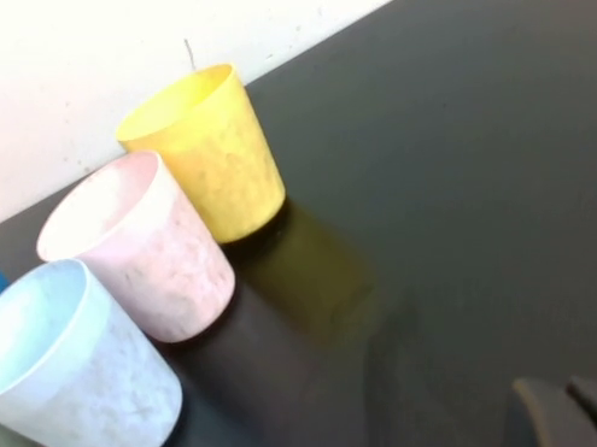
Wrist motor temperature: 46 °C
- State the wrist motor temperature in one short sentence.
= The wrist motor temperature is 46 °C.
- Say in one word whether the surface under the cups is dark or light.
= Dark
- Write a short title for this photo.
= Cups lined up by a wall
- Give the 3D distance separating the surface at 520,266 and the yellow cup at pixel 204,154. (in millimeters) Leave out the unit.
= 158
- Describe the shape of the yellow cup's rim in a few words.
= Round, like a ring
